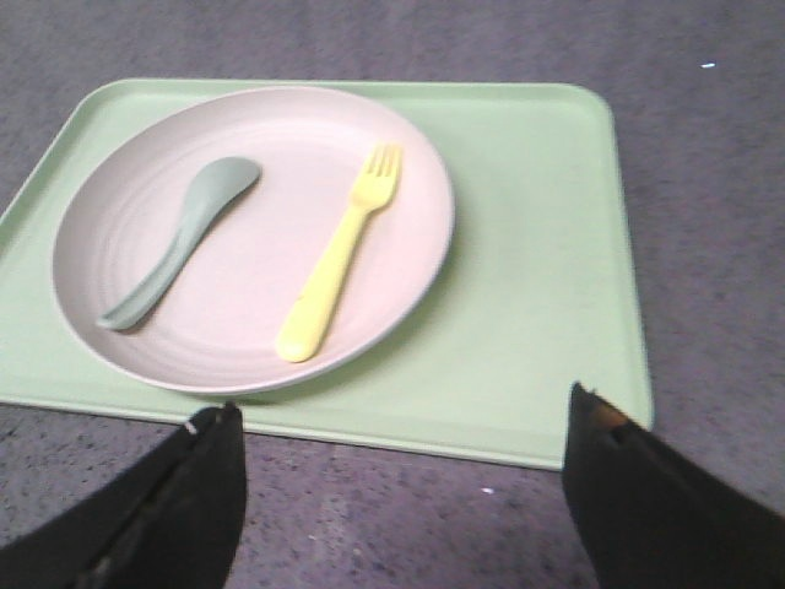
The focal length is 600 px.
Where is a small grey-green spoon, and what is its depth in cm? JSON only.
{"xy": [225, 178], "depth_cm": 38.0}
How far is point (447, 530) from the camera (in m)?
0.261
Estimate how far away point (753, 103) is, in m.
0.407
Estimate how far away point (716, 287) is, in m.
0.322
